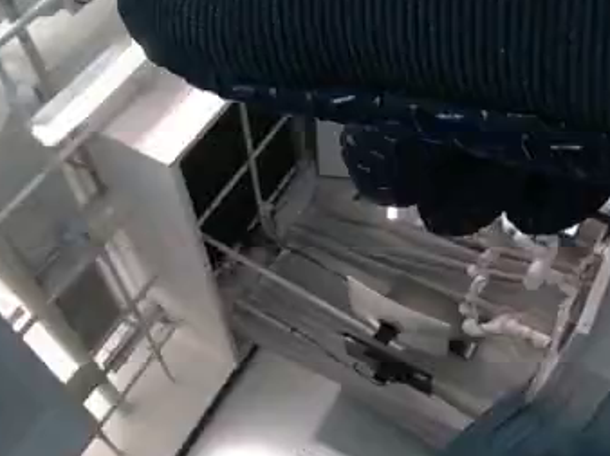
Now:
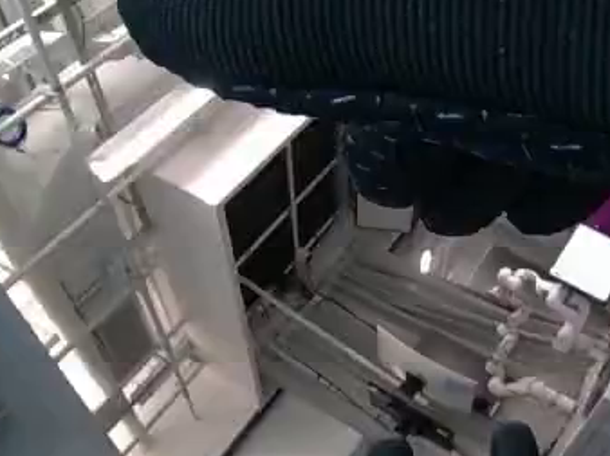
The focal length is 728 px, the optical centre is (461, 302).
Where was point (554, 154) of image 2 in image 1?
on the gripper
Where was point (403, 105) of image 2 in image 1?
on the gripper
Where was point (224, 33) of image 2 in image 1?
on the gripper
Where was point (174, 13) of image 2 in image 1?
on the gripper
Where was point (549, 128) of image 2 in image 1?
on the gripper
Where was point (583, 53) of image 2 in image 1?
on the gripper
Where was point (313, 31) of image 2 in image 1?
on the gripper
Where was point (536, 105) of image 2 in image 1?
on the gripper
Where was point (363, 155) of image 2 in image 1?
on the gripper
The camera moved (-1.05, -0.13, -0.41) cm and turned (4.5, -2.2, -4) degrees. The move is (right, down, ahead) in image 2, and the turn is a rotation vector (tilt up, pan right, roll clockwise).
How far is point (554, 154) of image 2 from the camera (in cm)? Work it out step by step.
Same point in image 1: it moves with the camera, so can't triangulate
Estimated depth ≈ 7.6 cm
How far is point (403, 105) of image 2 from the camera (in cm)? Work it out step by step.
Same point in image 1: it moves with the camera, so can't triangulate
Estimated depth ≈ 7.7 cm
